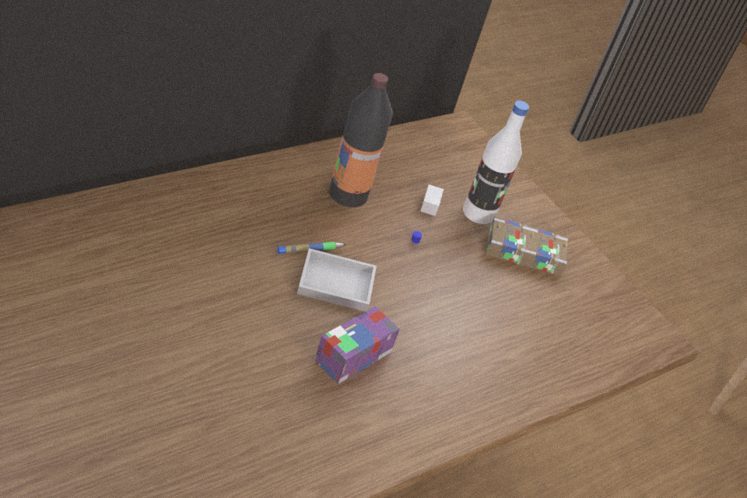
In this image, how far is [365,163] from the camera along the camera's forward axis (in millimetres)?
2143

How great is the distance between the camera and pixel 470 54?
2528 mm

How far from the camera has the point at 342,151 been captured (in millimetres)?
2150

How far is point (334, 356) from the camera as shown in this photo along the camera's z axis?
1840mm

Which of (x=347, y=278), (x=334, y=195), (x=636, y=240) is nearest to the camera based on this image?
(x=347, y=278)

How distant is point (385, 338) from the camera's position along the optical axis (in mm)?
1884

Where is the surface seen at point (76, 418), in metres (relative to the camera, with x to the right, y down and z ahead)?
(-0.488, 0.278, 1.687)

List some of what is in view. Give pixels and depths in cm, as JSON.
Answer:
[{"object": "tray", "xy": [337, 280], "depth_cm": 205.0}, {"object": "bottle", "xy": [362, 145], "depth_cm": 211.0}]

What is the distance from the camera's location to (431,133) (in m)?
2.491

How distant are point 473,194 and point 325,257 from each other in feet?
1.273

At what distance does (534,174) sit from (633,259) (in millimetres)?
456

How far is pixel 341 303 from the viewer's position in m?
2.003

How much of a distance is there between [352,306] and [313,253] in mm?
146

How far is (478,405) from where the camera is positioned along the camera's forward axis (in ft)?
6.241

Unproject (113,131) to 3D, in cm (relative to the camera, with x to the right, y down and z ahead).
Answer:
(-52.6, -23.7, 207.5)

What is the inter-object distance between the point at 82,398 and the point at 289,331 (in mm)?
402

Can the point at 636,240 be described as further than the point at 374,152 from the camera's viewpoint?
Yes

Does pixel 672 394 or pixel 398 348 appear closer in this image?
pixel 398 348
